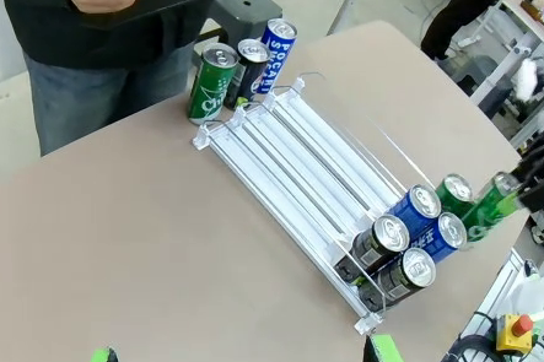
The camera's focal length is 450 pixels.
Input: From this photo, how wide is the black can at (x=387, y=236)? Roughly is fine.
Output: 0.05 m
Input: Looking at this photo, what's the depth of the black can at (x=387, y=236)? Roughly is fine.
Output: 0.52 m
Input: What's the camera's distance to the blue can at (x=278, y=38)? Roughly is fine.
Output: 0.65 m
